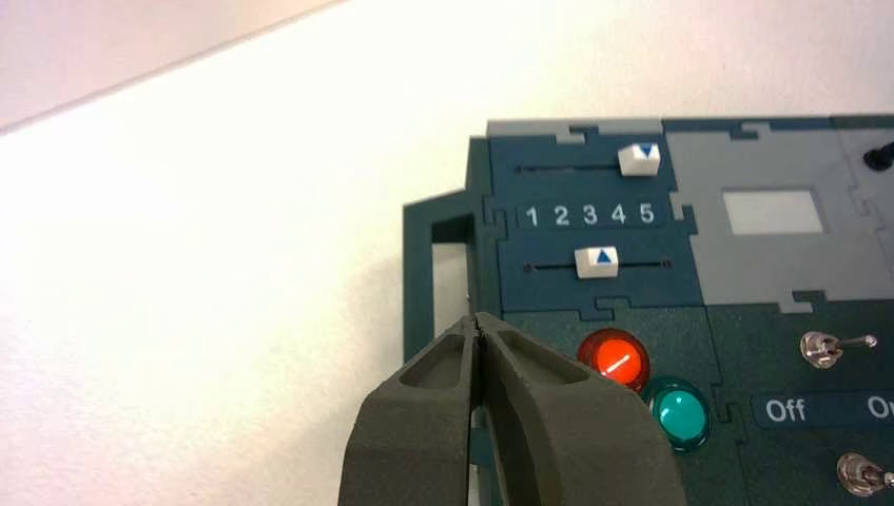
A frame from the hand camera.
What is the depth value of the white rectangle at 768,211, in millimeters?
242 mm

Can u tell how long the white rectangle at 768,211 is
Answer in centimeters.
5.0 cm

